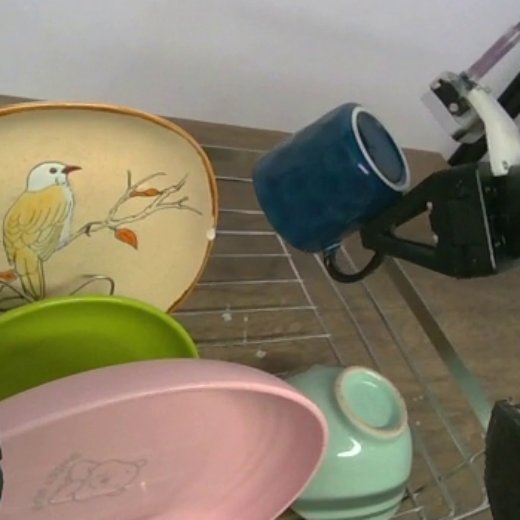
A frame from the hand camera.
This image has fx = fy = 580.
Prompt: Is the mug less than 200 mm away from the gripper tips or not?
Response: no

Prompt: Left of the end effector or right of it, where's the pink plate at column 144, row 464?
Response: left

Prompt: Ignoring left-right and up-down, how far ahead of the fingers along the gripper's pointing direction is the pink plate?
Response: 118 mm

